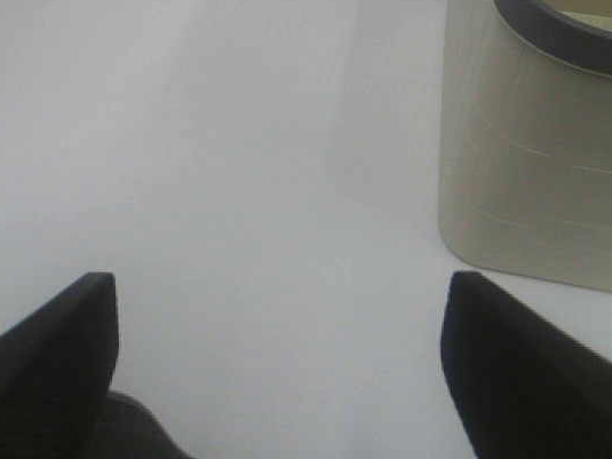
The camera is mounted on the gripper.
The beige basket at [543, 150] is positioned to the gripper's right.
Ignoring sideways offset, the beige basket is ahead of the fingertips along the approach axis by 6.4 in.
